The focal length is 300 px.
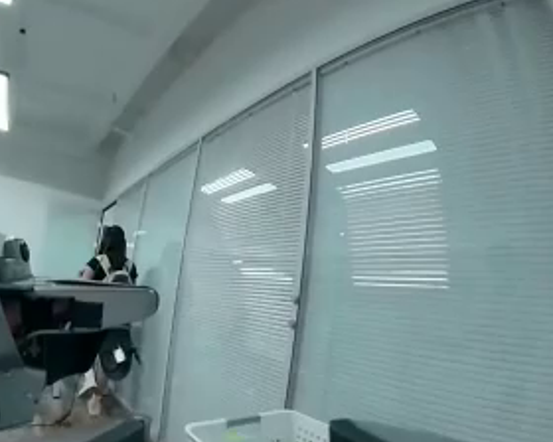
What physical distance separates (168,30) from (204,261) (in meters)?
2.05

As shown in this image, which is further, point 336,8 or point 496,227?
point 336,8

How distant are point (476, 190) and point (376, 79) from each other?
2.167ft

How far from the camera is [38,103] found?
301.8 centimetres

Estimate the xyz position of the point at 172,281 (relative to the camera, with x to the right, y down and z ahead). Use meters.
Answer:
(-0.729, 0.417, 1.984)

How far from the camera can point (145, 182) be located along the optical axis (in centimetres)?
287.6

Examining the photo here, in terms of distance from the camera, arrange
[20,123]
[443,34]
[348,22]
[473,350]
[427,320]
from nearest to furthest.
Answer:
[473,350]
[427,320]
[443,34]
[348,22]
[20,123]

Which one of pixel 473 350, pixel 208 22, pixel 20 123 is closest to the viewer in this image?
pixel 473 350

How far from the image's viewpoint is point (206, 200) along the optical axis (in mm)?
1932

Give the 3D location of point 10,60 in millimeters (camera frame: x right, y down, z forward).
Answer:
(-2663, -1854, 2285)

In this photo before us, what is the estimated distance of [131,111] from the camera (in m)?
3.45

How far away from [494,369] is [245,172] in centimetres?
145.1

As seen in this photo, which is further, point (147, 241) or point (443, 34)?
point (147, 241)

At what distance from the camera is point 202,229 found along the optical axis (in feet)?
6.14

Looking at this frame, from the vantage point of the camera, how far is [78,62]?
2533 millimetres

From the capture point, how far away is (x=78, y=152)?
3.81 metres

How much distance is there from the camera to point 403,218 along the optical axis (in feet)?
3.38

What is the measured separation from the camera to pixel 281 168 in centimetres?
151.4

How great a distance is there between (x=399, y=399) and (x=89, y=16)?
130.01 inches

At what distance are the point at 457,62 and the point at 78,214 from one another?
173.17 inches

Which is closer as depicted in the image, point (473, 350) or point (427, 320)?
point (473, 350)

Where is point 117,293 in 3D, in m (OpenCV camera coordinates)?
(-0.104, 0.046, 0.174)

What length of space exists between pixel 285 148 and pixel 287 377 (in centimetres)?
108.8
